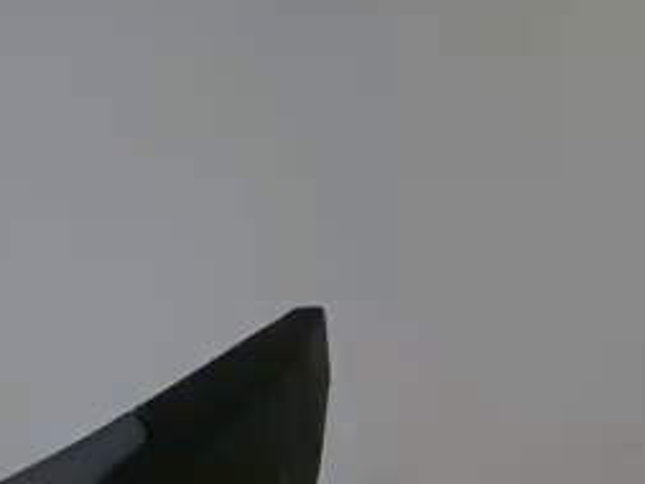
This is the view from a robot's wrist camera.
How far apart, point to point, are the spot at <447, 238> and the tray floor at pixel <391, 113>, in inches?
1.9
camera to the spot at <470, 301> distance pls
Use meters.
0.268
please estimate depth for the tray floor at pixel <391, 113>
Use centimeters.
28.5
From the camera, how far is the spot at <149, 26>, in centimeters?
28.5
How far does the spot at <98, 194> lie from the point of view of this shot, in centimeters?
26.7
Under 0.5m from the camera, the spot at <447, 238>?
Yes
